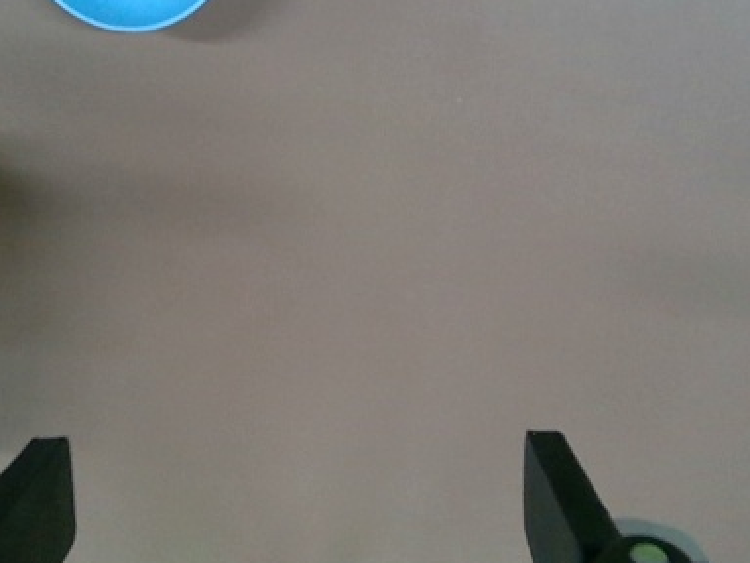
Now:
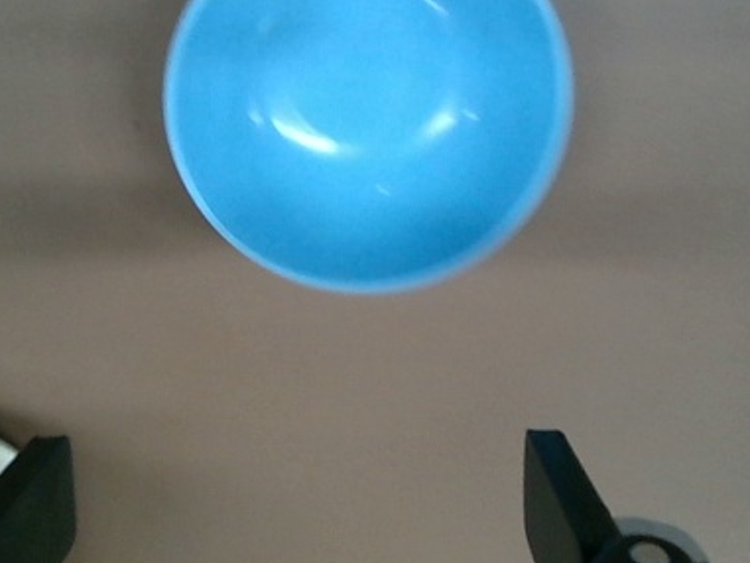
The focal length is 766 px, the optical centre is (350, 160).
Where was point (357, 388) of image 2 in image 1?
[146, 131]
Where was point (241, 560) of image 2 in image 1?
[70, 251]
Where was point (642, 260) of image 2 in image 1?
[329, 59]
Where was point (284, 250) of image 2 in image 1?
[76, 0]
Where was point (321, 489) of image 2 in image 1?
[123, 203]
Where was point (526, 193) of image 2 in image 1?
out of view
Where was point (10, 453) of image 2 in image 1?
out of view
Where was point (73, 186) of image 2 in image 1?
out of view
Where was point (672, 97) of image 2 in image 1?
out of view
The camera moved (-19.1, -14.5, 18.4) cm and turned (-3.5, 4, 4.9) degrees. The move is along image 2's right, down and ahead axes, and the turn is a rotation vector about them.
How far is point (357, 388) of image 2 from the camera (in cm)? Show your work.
In image 1: (146, 131)
Lens distortion: small
Corrected for the turn = (146, 131) rotated by (3.5, -4, -4.9) degrees = (83, 103)
Parallax in y = 103 − 388 = -285 px
Pixels from centre = 103 − 160 = -57 px
Depth = (focal length × move down − pixels from centre × move ahead) / parallax = (766 × (-14.5) − (-57) × 18.4) / (-285) = (-11107 − (-1048.8)) / (-285) = -10058.2 / (-285) = 35.3 cm
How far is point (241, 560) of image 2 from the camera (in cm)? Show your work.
In image 1: (70, 251)
Lens distortion: small
Corrected for the turn = (70, 251) rotated by (3.5, -4, -4.9) degrees = (17, 232)
Parallax in y = 232 − 560 = -328 px
Pixels from centre = 232 − 160 = 72 px
Depth = (focal length × move down − pixels from centre × move ahead) / parallax = (766 × (-14.5) − 72 × 18.4) / (-328) = (-11107 − 1324.8) / (-328) = -12431.8 / (-328) = 37.9 cm
